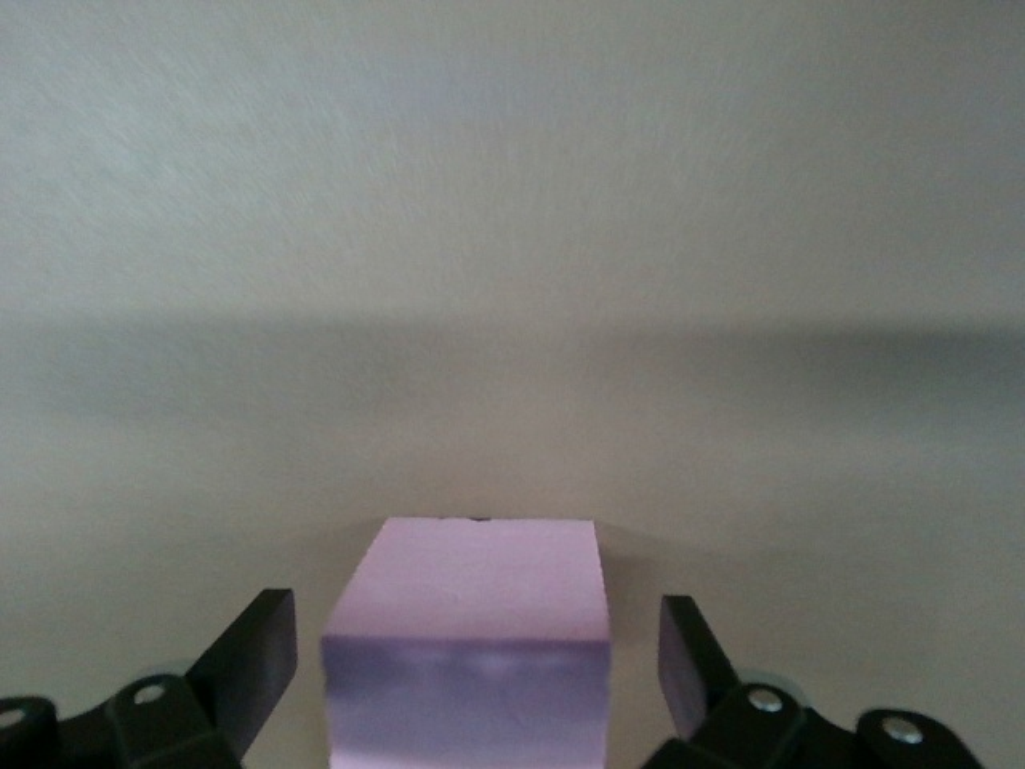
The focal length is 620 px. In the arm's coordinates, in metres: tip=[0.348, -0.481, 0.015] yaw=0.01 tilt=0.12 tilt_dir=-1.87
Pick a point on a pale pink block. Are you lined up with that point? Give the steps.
Pale pink block: pixel (470, 619)
Spot straight below the gripper: (478, 626)
Offset right in the picture ≈ 0.002 m
Offset up in the picture ≈ 0.022 m
Picture right, in the arm's axes = (cos(yaw), sin(yaw)) = (cos(0.01), sin(0.01)) = (1.000, 0.010)
Picture up, in the arm's axes = (-sin(yaw), cos(yaw)) = (-0.010, 1.000)
Move = offset right × picture right + offset up × picture up = 0.002 × (1.000, 0.010) + 0.022 × (-0.010, 1.000) = (0.002, 0.022) m
New position = tip + move = (0.348, -0.481) + (0.002, 0.022) = (0.350, -0.459) m
Length of the move = √(0.002² + 0.022²) = 0.022 m
Lined up (within 0.02 m)? 0.022 ≥ 0.02, so no
